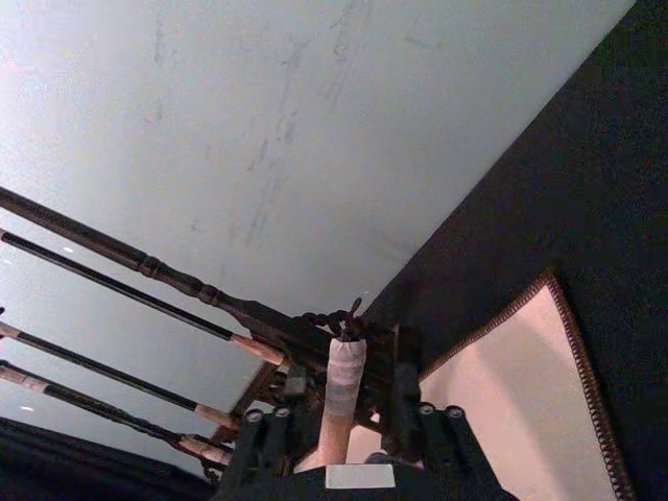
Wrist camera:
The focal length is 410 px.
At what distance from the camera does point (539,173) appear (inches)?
Relative to the camera, point (539,173) sits at a depth of 10.8 in.
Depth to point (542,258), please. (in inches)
From where the picture was taken, point (542,258) is about 9.3 in away.
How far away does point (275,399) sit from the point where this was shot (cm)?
The distance between the lens and point (275,399) is 34.2 cm.
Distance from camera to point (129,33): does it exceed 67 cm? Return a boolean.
False
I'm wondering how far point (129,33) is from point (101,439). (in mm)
Point (101,439) and point (129,33) sit about 954 mm from each other.
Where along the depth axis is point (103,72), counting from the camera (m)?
From the viewpoint of this photo, point (103,72) is 0.353 m away.
